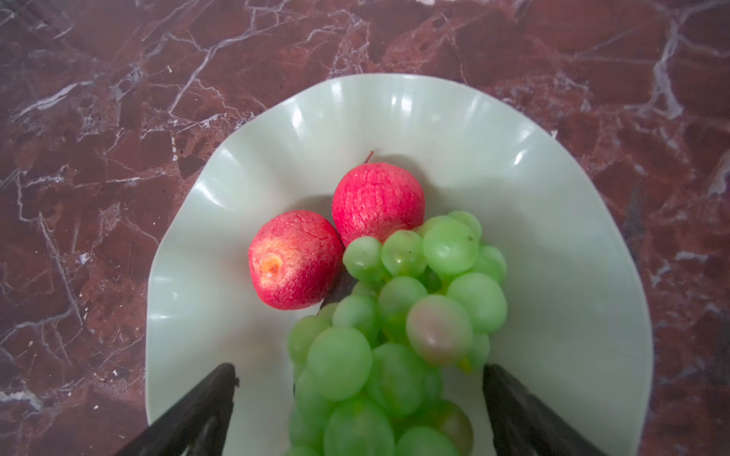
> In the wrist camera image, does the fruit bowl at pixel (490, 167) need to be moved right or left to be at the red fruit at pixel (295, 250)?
Left
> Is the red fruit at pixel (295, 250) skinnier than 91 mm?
Yep
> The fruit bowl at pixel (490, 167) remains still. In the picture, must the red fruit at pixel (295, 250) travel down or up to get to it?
Up
